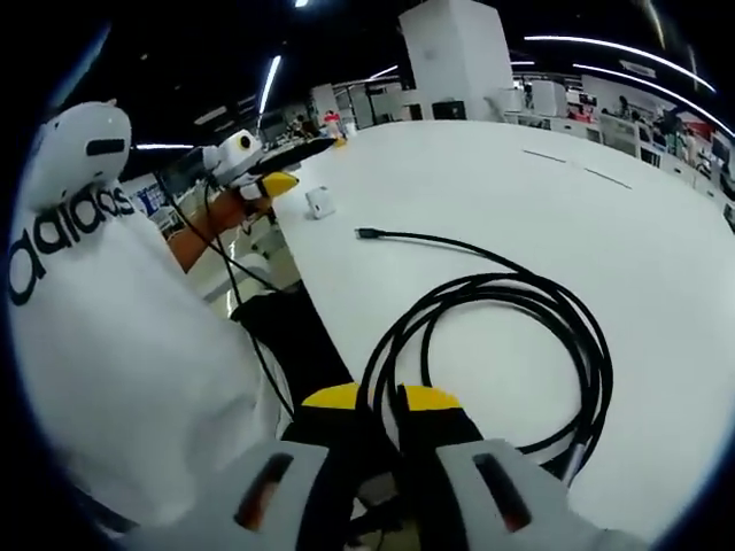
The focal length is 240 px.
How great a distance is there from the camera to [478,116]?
2359 mm

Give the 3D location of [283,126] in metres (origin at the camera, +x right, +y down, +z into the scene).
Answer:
(-2.632, -4.139, 5.171)

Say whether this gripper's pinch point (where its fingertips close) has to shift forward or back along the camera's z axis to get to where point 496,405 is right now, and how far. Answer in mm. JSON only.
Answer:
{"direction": "back", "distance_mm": 22}

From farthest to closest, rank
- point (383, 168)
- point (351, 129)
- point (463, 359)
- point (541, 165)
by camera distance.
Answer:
point (351, 129) > point (383, 168) > point (541, 165) > point (463, 359)

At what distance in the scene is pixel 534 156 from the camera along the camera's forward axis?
0.42 meters

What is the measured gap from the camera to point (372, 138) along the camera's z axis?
39.56 inches

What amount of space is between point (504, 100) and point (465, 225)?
9.238 feet

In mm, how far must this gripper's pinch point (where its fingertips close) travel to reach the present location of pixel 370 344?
36

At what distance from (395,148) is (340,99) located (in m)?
6.71

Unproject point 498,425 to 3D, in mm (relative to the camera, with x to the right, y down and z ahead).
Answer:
(60, 74, 97)

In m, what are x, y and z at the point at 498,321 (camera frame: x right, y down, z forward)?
(0.078, 0.027, 0.146)

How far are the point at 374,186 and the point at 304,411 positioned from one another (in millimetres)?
384

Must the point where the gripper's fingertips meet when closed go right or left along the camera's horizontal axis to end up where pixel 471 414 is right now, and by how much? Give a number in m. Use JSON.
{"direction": "right", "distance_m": 0.035}

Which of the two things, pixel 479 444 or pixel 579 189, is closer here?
pixel 479 444

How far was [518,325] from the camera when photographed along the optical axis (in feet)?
0.46

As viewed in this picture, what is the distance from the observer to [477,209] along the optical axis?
266mm

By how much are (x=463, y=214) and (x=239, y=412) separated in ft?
1.08

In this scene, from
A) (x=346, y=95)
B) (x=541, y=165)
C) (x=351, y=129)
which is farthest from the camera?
(x=346, y=95)

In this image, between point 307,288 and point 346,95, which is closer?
point 307,288

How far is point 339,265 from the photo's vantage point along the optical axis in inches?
9.18

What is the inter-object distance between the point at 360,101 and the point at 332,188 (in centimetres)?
698.2

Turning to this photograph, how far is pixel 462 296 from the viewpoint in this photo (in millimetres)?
164

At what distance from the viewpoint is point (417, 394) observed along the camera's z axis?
0.10 meters

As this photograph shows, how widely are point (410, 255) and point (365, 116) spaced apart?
7.26 metres

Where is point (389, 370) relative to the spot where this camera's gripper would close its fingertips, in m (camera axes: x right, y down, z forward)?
(-0.006, -0.004, 0.007)

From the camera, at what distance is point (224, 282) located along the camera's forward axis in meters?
0.44

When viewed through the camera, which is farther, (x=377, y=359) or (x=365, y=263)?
(x=365, y=263)
